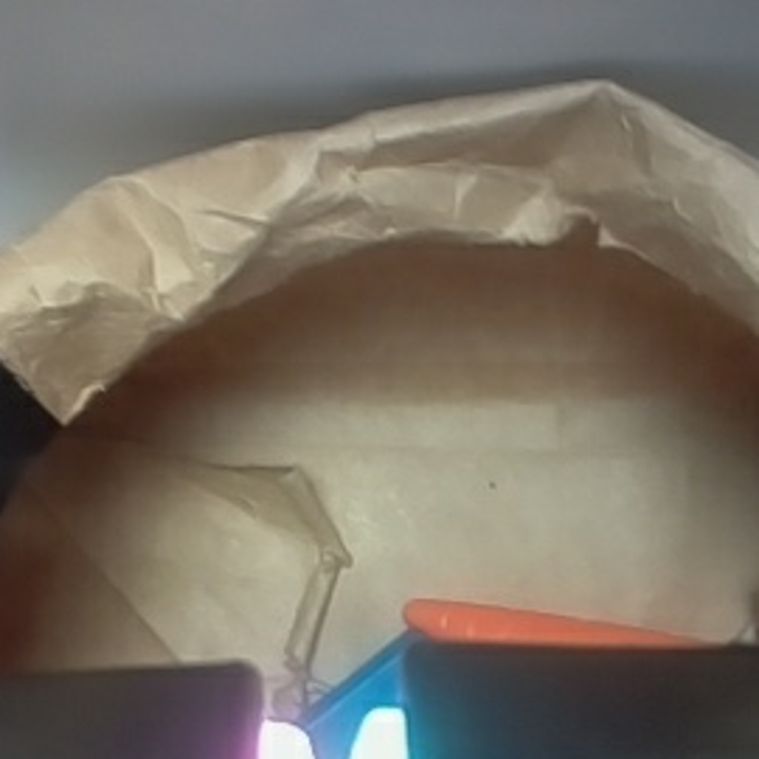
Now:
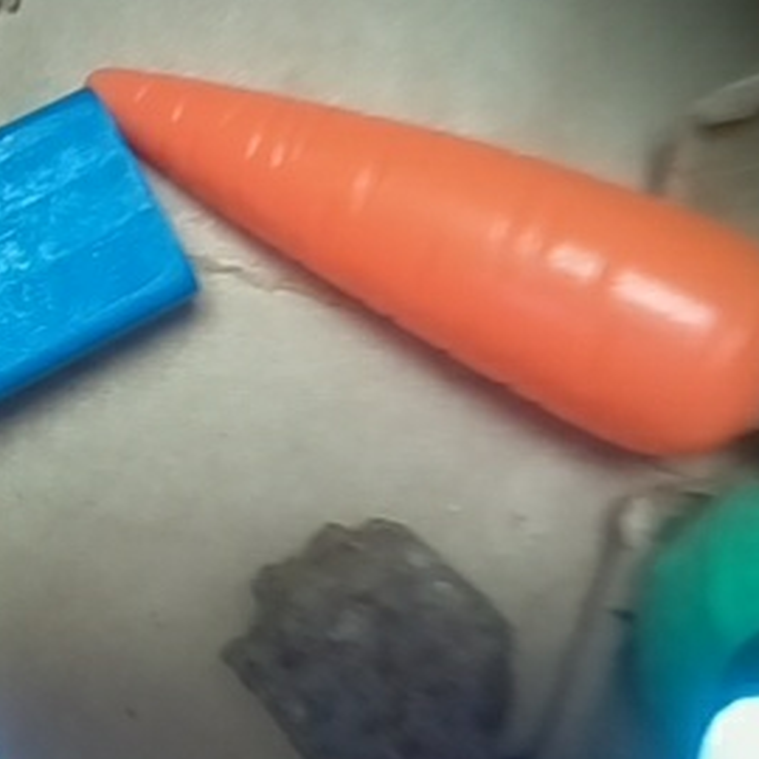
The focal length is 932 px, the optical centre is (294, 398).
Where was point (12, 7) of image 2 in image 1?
[348, 564]
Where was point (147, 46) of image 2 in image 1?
[433, 578]
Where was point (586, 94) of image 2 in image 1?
[703, 566]
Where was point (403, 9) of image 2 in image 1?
[581, 532]
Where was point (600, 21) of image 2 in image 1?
[703, 520]
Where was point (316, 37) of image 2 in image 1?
[532, 558]
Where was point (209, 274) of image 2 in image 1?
hidden
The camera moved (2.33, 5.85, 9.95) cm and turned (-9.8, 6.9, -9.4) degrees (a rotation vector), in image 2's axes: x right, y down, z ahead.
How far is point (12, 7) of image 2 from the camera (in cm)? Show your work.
Match in image 1: (348, 564)
Lens distortion: too large to triangulate
Estimated depth ~ 13.4 cm
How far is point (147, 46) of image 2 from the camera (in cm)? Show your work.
Match in image 1: (433, 578)
Lens distortion: small
With the camera's turn undone = (433, 578) rotated by (9.8, -6.9, 9.4) degrees = (301, 427)
Disparity in y = 427 - 46 = 381 px
Pixels from centre = 427 - 398 = 29 px
Depth = (focal length * move down - pixels from centre * move ahead) / disparity = (932 * 5.85 - 29 * 9.95) / 381 = (5452.2 - 288.55) / 381 = 5163.65 / 381 = 13.6 cm
